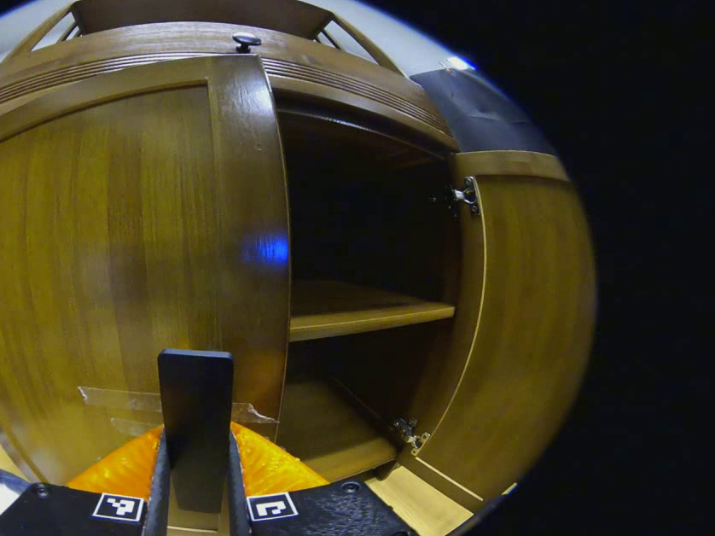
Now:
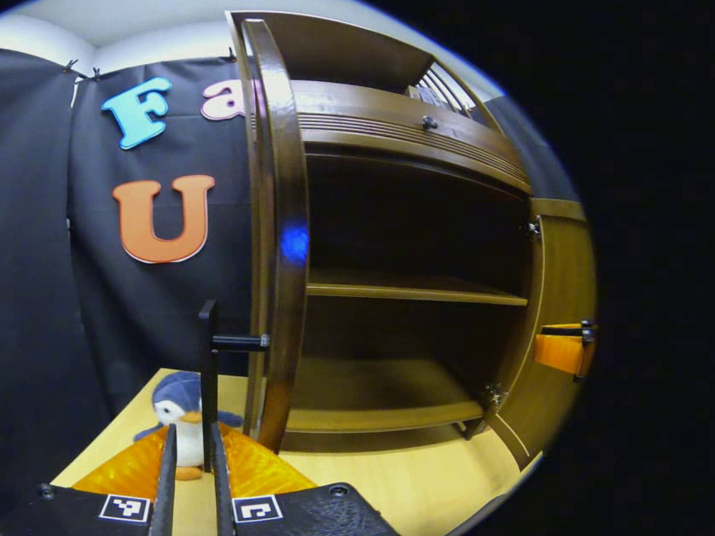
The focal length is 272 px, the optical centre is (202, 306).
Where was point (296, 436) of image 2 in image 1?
hidden
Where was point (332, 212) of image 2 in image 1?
hidden
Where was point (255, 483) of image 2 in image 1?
on the gripper
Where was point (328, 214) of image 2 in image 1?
hidden
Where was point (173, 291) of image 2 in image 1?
out of view
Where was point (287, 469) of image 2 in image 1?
on the gripper
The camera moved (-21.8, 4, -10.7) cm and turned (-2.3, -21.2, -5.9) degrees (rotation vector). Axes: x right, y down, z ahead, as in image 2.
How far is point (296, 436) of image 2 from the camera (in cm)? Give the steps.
In image 1: hidden, so can't triangulate
Depth by eye ≈ 44.9 cm
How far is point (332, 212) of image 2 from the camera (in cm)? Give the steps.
In image 1: hidden, so can't triangulate
Depth by eye ≈ 55.8 cm
